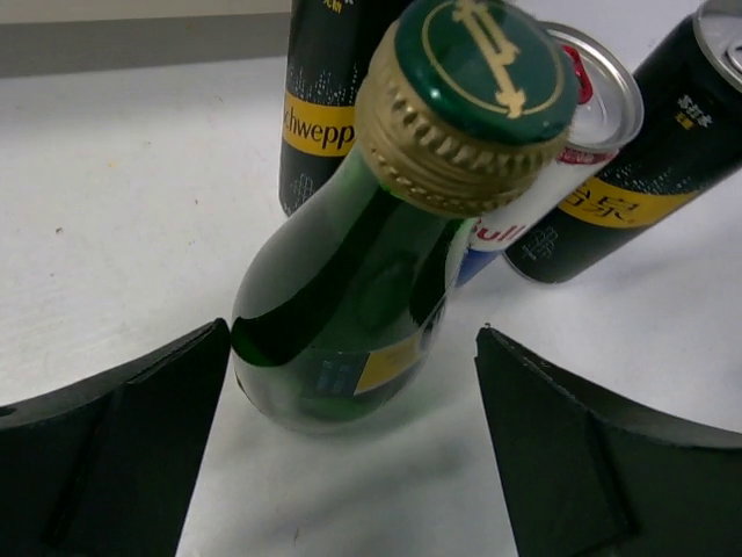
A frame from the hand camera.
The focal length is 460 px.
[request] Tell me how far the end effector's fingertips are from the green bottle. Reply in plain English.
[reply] Measured from the fingertips, the green bottle is 0.069 m away.
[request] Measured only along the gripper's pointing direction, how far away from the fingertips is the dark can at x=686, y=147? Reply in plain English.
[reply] Only counting the approach direction, the dark can at x=686, y=147 is forward of the fingertip plane by 0.059 m.
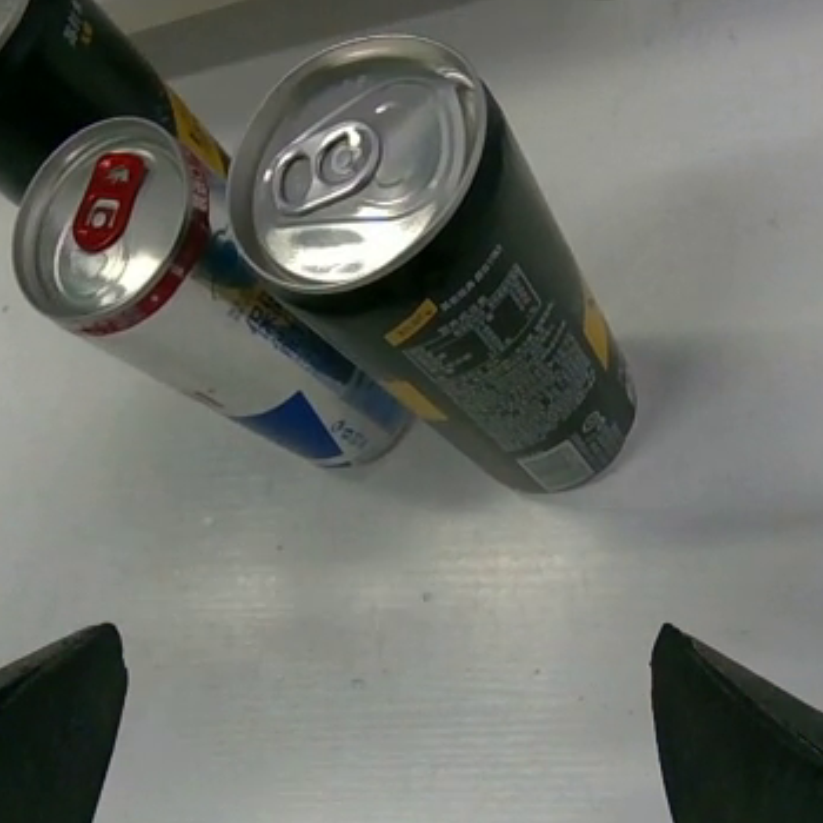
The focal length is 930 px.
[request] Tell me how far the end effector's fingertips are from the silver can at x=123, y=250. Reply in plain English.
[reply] Measured from the fingertips, the silver can at x=123, y=250 is 0.121 m away.
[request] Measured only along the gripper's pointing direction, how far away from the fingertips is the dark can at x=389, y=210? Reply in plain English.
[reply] Only counting the approach direction, the dark can at x=389, y=210 is forward of the fingertip plane by 0.073 m.
